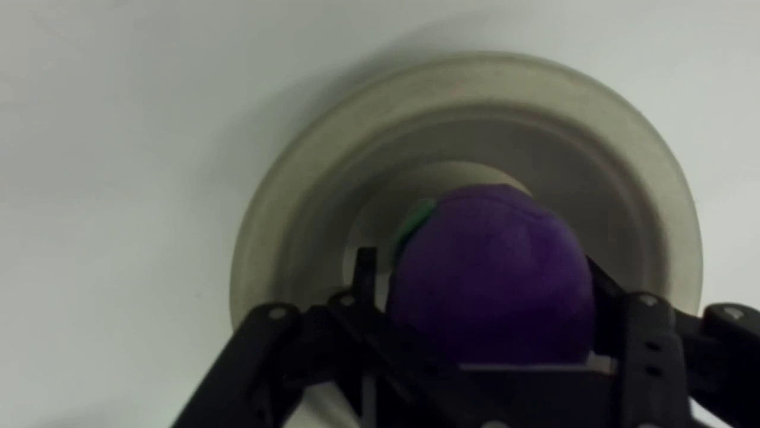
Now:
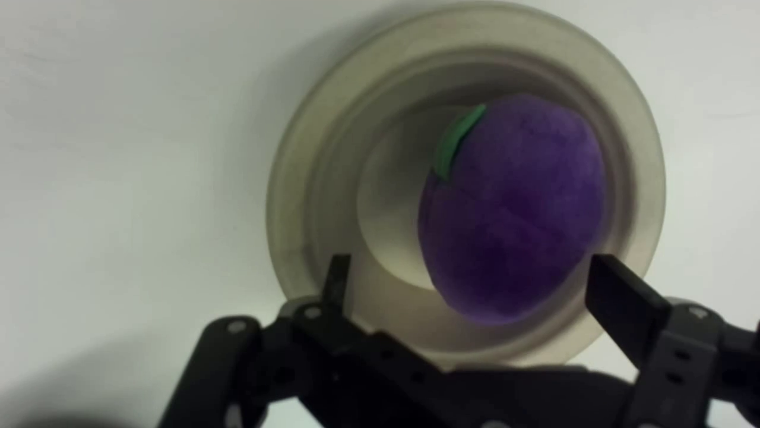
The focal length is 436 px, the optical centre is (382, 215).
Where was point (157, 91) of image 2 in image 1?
[113, 146]
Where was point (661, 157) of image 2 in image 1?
[697, 230]
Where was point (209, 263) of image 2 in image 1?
[172, 336]
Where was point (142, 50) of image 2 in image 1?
[95, 100]
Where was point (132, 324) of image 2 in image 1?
[85, 404]
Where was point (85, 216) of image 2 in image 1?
[30, 285]
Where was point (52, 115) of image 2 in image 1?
out of view
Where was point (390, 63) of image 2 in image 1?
[376, 124]
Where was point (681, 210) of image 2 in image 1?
[714, 276]
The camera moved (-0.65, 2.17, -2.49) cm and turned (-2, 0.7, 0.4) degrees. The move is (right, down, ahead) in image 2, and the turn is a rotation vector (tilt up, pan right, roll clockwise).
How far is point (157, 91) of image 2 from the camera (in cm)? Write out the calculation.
In image 1: (113, 146)
Lens distortion: small
Without the rotation = (113, 146) rotated by (2, -0.7, -0.4) degrees = (103, 132)
Shift in x = 103 - 157 = -54 px
Pixels from centre = 103 - 382 = -279 px
Depth = (focal length × move right - pixels from centre × move ahead) / shift = (436 × (-0.65) - (-279) × (-2.49)) / (-54) = (-283.4 - 694.71) / (-54) = -978.11 / (-54) = 18.1 cm
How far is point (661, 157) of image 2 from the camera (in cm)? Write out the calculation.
In image 1: (697, 230)
Lens distortion: small
Without the rotation = (697, 230) rotated by (2, -0.7, -0.4) degrees = (689, 213)
Shift in y = 213 - 157 = 56 px
Pixels from centre = 213 - 215 = -2 px
Depth = (focal length × move down - pixels from centre × move ahead) / shift = (436 × 2.17 - (-2) × (-2.49)) / 56 = (946.12 - 4.98) / 56 = 941.14 / 56 = 16.8 cm
